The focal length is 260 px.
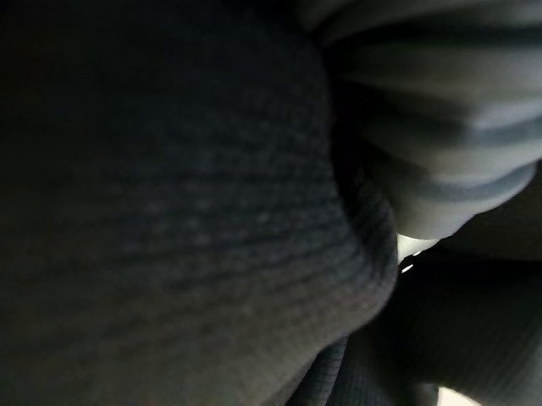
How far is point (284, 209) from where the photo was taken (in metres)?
0.063

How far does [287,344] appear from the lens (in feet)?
0.223

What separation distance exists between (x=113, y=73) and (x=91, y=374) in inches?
1.84

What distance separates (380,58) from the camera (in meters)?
0.065

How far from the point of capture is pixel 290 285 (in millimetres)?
65

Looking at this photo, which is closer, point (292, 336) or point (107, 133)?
point (107, 133)

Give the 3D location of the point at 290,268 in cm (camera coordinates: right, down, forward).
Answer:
(0.3, 1.2, 6.4)

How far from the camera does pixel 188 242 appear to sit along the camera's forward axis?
45 mm

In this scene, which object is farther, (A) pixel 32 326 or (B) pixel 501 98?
(B) pixel 501 98

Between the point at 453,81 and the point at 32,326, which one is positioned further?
the point at 453,81

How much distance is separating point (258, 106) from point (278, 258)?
0.034 metres

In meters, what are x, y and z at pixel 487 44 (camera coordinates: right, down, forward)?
(0.037, -0.031, 0.046)

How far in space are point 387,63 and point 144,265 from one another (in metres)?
0.070

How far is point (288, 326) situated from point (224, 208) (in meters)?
0.035

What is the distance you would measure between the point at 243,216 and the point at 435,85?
5.4 centimetres

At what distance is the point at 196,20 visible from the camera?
0.048m

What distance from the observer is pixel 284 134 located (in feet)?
0.210

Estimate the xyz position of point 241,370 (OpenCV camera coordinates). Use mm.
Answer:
(-8, 33, 57)

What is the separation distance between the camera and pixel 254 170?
0.056 m

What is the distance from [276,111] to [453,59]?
38mm

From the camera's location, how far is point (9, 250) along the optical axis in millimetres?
35
